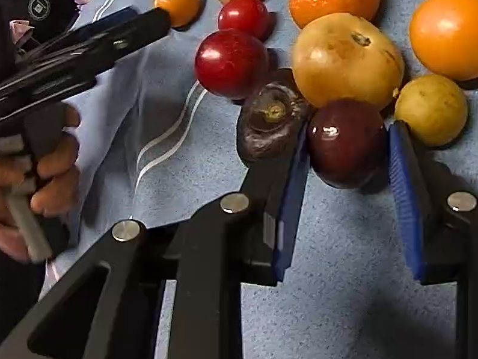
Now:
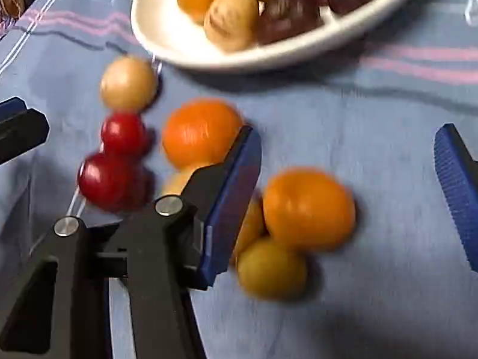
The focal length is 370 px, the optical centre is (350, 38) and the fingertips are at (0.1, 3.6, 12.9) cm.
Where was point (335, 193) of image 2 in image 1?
out of view
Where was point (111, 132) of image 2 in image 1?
[230, 16]
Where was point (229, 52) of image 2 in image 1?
out of view
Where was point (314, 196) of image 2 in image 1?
[464, 16]
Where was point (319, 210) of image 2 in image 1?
[470, 29]
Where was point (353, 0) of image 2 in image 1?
out of view
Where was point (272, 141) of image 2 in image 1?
out of view
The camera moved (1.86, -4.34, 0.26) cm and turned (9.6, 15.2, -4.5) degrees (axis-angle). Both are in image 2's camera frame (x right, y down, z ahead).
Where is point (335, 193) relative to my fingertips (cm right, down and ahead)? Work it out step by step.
Same point in image 1: out of view, so can't triangulate
Depth by eye ≈ 13.2 cm
Right of the camera ≈ -0.5 cm
Down from the camera ≈ 5.9 cm
From the fingertips = (right, down, depth) − fingertips = (-0.5, 5.9, 13.2) − (0.1, 3.6, 12.9) = (-0.6, 2.3, 0.3) cm
Between the fingers? no
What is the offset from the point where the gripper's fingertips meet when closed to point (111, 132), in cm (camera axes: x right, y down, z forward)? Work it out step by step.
Same point in image 1: (230, 16)
Lens distortion: too large to triangulate
Depth by eye ≈ 18.2 cm
Right of the camera ≈ -14.2 cm
Down from the camera ≈ 5.6 cm
From the fingertips = (right, down, depth) − fingertips = (-14.2, 5.6, 18.2) − (0.1, 3.6, 12.9) = (-14.3, 2.0, 5.3) cm
Between the fingers? no
